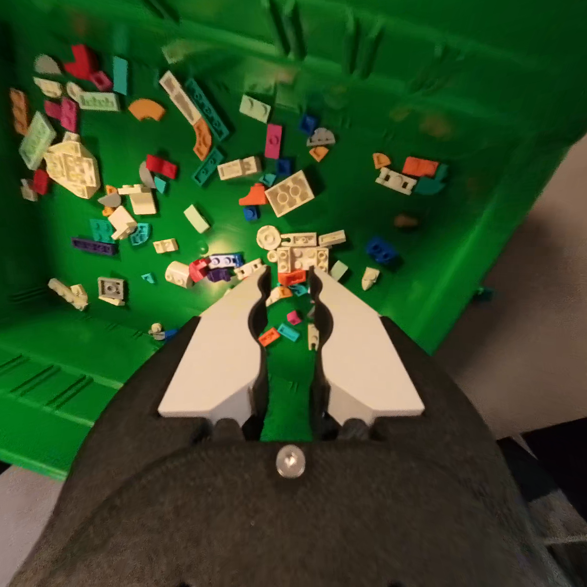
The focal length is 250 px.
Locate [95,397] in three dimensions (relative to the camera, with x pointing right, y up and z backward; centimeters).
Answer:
(-12.6, -6.6, -15.6)

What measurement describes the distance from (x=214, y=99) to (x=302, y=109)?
5.0 cm

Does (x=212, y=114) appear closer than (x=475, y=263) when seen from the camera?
No

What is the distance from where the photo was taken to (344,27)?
0.218 ft

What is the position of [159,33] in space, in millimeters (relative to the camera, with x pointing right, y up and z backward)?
(-53, 103, -97)

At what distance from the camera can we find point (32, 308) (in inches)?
7.77

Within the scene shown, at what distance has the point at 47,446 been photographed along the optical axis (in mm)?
130

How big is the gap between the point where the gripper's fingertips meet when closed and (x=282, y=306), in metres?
0.038

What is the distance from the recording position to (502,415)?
0.191 m

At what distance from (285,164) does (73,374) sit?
0.194m

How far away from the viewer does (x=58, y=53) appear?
13.8 centimetres

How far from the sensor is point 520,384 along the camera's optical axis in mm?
178

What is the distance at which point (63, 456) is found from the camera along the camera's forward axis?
0.128 m

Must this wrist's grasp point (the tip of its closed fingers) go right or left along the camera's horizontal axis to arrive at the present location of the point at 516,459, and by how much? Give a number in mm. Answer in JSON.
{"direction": "right", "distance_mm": 330}

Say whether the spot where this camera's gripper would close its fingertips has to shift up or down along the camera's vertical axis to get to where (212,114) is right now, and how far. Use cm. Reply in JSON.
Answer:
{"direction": "up", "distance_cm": 8.4}

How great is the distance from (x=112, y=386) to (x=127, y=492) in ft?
0.505

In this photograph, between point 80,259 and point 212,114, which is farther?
point 80,259

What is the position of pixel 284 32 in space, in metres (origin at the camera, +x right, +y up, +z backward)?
(-0.003, 0.079, -0.075)

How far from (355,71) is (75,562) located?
5.41 inches

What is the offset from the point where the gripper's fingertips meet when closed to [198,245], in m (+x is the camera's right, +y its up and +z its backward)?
(-0.066, 0.018, -0.017)

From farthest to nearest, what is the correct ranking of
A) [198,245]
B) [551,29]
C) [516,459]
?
[516,459] > [198,245] > [551,29]

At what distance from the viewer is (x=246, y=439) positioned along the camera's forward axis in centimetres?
15.9

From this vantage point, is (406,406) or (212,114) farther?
(212,114)

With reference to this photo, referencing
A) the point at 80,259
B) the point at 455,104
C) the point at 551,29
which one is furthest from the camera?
the point at 80,259

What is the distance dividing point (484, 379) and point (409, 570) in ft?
0.624

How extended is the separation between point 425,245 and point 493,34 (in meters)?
0.090

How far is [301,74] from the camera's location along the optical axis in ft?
0.311
